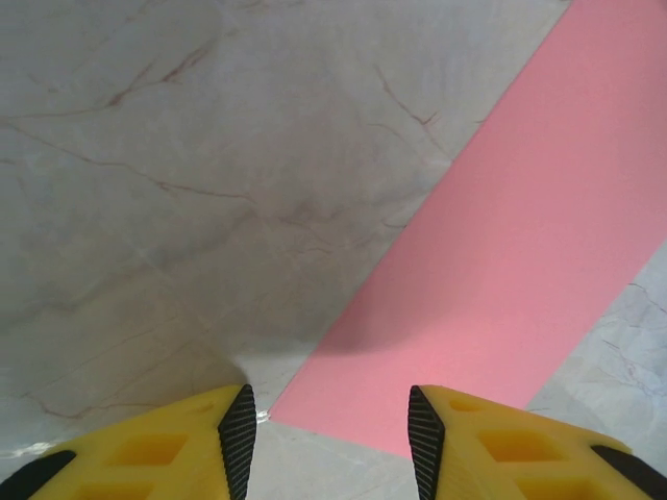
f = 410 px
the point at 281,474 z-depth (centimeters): 10.9
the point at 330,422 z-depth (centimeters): 10.9
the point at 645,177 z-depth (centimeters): 12.4
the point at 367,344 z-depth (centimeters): 10.2
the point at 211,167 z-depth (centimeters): 6.9
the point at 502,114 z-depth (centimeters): 9.0
